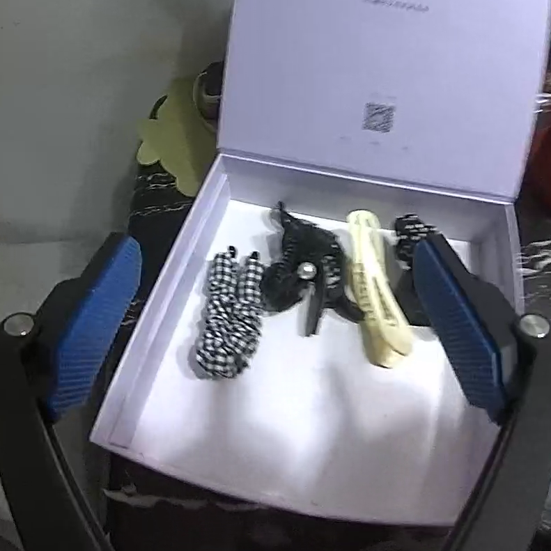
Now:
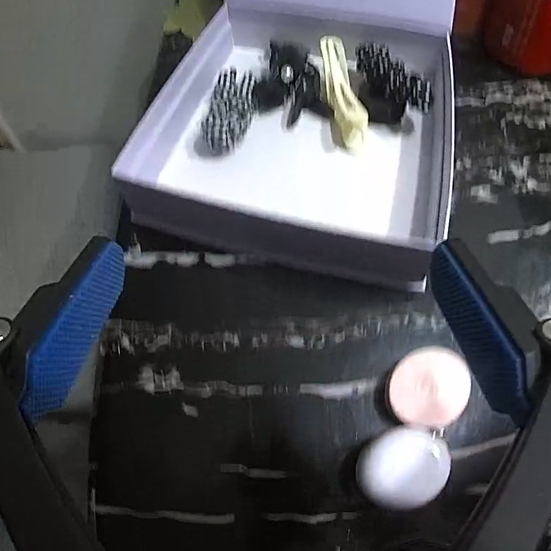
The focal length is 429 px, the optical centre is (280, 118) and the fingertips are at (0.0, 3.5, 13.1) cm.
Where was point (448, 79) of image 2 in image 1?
[506, 255]
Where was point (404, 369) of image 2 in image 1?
out of view
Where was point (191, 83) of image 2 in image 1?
[183, 273]
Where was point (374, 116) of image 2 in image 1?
[415, 321]
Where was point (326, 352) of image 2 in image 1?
out of view
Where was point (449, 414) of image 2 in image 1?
out of view
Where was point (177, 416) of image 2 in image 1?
out of view
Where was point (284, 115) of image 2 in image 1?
[302, 319]
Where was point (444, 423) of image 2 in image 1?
out of view
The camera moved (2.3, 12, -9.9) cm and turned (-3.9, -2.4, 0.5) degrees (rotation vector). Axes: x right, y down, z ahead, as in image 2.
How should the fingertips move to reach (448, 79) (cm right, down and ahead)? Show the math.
Match in image 1: (506, 255)
Lens distortion: too large to triangulate
Depth ~ 34.4 cm
Right of the camera ~ 14.3 cm
Down from the camera ~ -3.3 cm
From the fingertips = (right, down, depth) - fingertips = (14.3, -3.3, 34.4) - (0.0, 3.5, 13.1) = (14.3, -6.8, 21.3) cm
Between the fingers? no
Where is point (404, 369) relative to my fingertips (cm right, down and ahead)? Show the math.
Match in image 1: out of view, so can't triangulate
Depth ~ 21.2 cm
Right of the camera ~ 7.3 cm
Down from the camera ~ 14.7 cm
From the fingertips = (right, down, depth) - fingertips = (7.3, 14.7, 21.2) - (0.0, 3.5, 13.1) = (7.3, 11.2, 8.1) cm
Between the fingers? no
